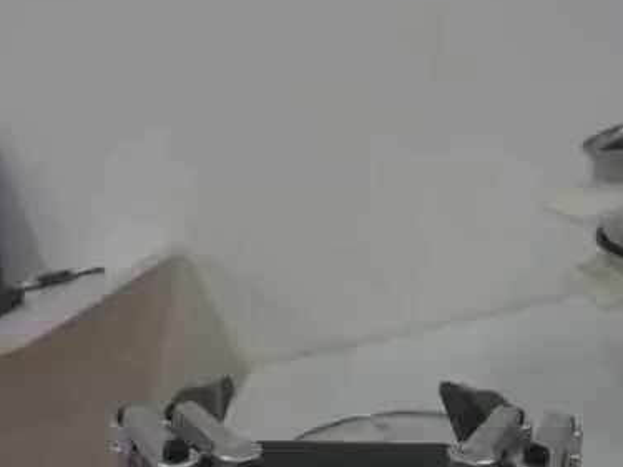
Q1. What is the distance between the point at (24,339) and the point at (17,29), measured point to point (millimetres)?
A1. 514 mm.

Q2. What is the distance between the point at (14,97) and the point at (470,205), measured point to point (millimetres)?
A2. 659 mm.

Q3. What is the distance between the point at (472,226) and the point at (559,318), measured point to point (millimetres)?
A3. 153 mm.

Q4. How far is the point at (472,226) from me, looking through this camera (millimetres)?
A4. 709 mm.

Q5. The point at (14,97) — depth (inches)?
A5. 31.3 in.

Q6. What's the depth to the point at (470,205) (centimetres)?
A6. 70.4 cm.

